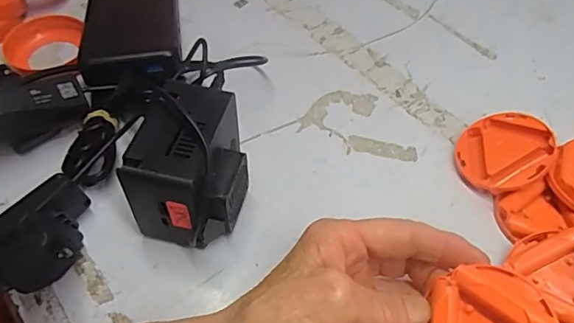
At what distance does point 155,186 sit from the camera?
280mm

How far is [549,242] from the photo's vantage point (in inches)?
11.94

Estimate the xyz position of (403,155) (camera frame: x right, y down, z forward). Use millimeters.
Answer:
(86, -4, 373)

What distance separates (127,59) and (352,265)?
8.90 inches

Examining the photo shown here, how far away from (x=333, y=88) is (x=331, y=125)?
1.56 inches

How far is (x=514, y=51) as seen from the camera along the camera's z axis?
440 mm

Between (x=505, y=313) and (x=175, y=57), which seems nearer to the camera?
(x=505, y=313)

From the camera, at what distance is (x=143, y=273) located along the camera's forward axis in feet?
1.033

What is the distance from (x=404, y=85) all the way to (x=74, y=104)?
25.3 centimetres

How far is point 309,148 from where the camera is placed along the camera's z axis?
1.238 feet

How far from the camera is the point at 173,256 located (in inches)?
12.61

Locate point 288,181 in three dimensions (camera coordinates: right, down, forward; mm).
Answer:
(1, 14, 357)

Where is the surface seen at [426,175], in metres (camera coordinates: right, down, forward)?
(0.100, 0.010, 0.361)

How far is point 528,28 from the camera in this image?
18.04 inches

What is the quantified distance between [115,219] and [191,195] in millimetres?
91

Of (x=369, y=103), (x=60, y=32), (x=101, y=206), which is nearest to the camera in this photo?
(x=101, y=206)

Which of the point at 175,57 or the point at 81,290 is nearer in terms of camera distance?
the point at 81,290

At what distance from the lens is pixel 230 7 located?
481 mm

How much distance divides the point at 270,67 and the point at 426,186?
0.528ft

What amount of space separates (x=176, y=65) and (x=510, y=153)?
246 millimetres

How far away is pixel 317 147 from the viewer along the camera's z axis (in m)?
0.377

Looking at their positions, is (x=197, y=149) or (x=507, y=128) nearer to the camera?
(x=197, y=149)

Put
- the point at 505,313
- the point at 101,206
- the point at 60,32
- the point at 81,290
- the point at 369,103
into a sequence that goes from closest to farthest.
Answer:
the point at 505,313
the point at 81,290
the point at 101,206
the point at 369,103
the point at 60,32
